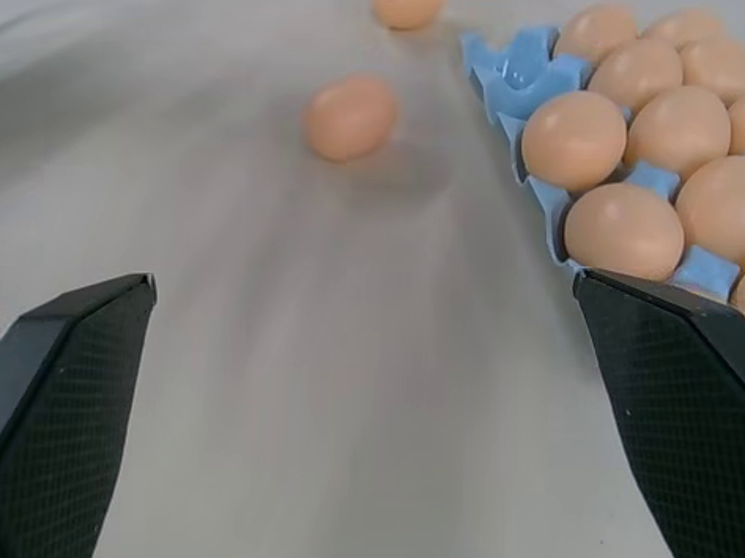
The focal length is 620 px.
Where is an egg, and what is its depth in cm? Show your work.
Position in the image: (575, 134)
Endpoints: (552, 183), (596, 95)
Size in pixels = sqrt((596 - 552)^2 + (183 - 95)^2) = 98 px
Real size ≈ 4.1 cm
Depth = focal length * real size / size in pixels = 620 * 4.1 / 98 = 25.9 cm
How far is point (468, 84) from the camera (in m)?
0.355
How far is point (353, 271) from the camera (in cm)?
25.8
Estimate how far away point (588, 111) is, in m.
0.249
